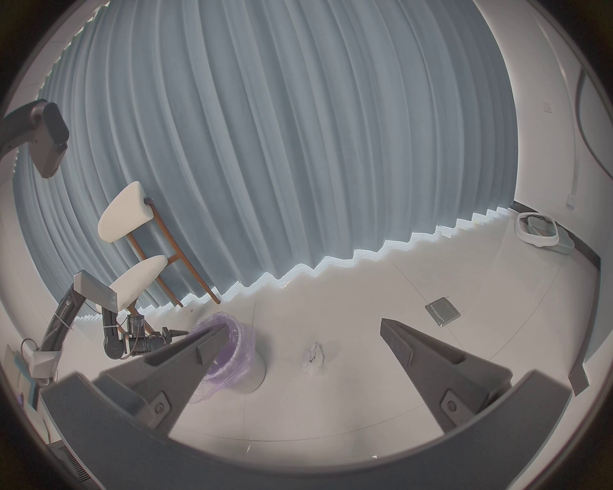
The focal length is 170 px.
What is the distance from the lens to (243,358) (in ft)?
1.265

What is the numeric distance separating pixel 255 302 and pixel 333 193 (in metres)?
0.709

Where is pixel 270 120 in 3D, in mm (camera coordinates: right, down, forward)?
(-151, -535, 596)

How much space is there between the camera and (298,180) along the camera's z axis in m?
0.727

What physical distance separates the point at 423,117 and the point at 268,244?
3.477 feet

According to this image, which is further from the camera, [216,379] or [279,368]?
[279,368]

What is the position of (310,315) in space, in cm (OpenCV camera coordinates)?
(2.2, 31.9, 72.4)

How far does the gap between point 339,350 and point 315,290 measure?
350 mm

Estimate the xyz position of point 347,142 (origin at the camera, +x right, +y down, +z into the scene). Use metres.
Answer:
(0.188, -0.470, 0.668)

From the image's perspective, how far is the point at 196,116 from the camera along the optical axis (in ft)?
1.731

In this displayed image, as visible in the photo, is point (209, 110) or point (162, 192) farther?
point (162, 192)

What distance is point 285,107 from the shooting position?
0.588 m

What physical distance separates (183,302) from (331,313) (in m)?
1.023

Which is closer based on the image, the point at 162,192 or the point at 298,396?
the point at 298,396

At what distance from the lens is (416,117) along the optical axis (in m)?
0.607

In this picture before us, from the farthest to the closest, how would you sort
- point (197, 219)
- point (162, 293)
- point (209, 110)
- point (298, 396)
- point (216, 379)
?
point (162, 293) → point (197, 219) → point (209, 110) → point (298, 396) → point (216, 379)

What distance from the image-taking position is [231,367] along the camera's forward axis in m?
0.349

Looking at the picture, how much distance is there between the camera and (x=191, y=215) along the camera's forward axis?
736 mm

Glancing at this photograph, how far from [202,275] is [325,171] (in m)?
0.891

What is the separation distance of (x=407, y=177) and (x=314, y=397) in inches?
41.48

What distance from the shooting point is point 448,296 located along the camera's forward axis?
0.581 m

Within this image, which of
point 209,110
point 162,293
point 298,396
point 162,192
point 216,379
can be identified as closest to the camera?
point 216,379

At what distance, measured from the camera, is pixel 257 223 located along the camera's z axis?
762mm
